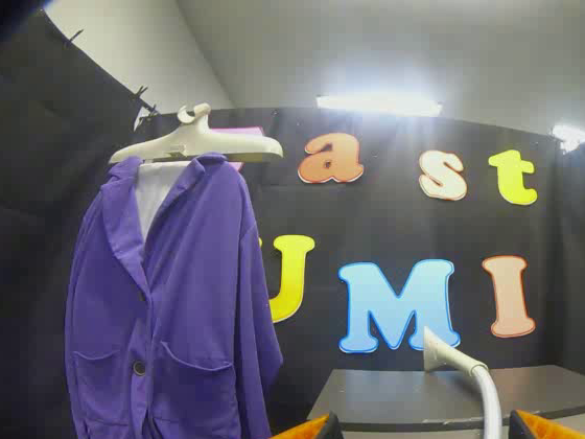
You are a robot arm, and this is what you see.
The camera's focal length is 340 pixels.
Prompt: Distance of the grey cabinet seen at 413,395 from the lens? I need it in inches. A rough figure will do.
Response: 18in

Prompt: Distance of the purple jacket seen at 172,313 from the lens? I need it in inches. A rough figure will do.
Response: 18in

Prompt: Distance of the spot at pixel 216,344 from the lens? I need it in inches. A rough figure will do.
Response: 18in

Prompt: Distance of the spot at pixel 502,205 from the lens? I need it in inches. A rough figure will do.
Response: 40in

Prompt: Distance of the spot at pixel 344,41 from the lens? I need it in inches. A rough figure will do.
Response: 108in

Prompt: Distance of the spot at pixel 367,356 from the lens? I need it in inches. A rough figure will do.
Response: 33in

